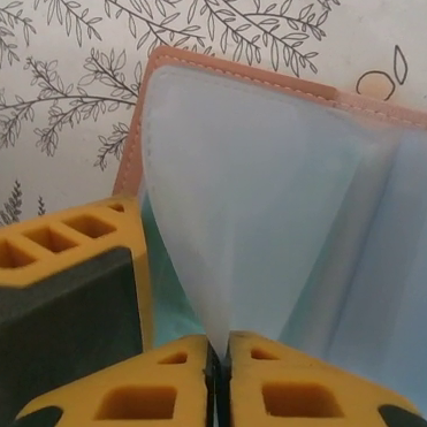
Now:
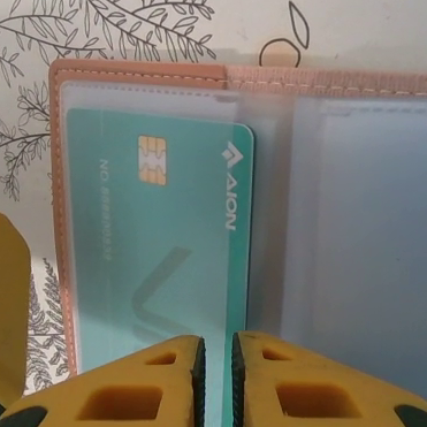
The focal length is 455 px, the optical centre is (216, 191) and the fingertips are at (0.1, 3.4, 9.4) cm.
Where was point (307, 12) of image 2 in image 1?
[409, 56]
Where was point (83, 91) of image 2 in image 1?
[184, 79]
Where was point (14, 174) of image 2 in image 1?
[56, 129]
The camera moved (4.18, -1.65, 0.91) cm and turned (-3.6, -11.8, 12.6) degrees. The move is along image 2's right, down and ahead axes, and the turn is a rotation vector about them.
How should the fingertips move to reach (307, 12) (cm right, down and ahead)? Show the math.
Match in image 1: (409, 56)
Lens distortion: small
Without the rotation = (409, 56) rotated by (3.6, 11.8, -12.6) degrees = (494, -49)
Shift in x = 494 - 307 = 187 px
Pixels from centre = 494 - 216 = 278 px
Depth = (focal length · move right - pixels from centre · move ahead) / shift = (455 · 4.18 - 278 · 0.91) / 187 = (1901.9 - 252.98) / 187 = 1648.92 / 187 = 8.8 cm
Right of the camera = (x - centre x) · depth / focal length = (307 - 216) · 8.8 / 455 = 1.8 cm
Down from the camera = (y - centre y) · depth / focal length = (12 - 191) · 8.8 / 455 = -3.5 cm
Offset = (right, down, depth) - fingertips = (1.8, -3.5, 8.8) - (0.1, 3.4, 9.4) = (1.7, -6.9, -0.6) cm
Between the fingers? no
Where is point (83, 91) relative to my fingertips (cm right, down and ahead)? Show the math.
Match in image 1: (184, 79)
Lens distortion: small
Without the rotation = (184, 79) rotated by (3.6, 11.8, -12.6) degrees = (250, 48)
Shift in x = 250 - 83 = 167 px
Pixels from centre = 250 - 216 = 34 px
Depth = (focal length · move right - pixels from centre · move ahead) / shift = (455 · 4.18 - 34 · 0.91) / 167 = (1901.9 - 30.94) / 167 = 1870.96 / 167 = 11.2 cm
Right of the camera = (x - centre x) · depth / focal length = (83 - 216) · 11.2 / 455 = -3.3 cm
Down from the camera = (y - centre y) · depth / focal length = (91 - 191) · 11.2 / 455 = -2.5 cm
Offset = (right, down, depth) - fingertips = (-3.3, -2.5, 11.2) - (0.1, 3.4, 9.4) = (-3.4, -5.9, 1.8) cm
Between the fingers? no
